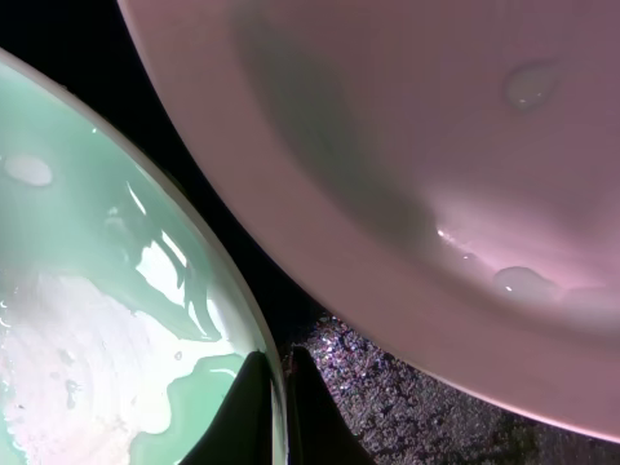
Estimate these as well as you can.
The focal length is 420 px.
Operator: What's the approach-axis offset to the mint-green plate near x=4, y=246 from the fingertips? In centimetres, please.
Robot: 1.5 cm
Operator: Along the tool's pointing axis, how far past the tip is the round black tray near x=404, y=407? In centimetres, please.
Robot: 0.5 cm
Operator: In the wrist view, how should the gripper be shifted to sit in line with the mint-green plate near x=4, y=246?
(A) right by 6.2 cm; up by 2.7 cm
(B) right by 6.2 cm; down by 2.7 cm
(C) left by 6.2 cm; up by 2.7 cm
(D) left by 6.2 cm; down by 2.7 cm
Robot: (C) left by 6.2 cm; up by 2.7 cm
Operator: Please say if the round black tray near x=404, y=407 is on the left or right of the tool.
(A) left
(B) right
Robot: (B) right
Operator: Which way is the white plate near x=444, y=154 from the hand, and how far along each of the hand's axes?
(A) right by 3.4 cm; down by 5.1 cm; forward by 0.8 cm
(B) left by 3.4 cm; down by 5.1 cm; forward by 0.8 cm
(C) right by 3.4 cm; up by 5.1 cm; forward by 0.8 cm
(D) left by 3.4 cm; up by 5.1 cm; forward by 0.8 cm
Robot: (C) right by 3.4 cm; up by 5.1 cm; forward by 0.8 cm
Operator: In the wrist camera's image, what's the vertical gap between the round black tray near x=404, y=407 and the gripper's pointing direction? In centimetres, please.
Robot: down by 1.3 cm
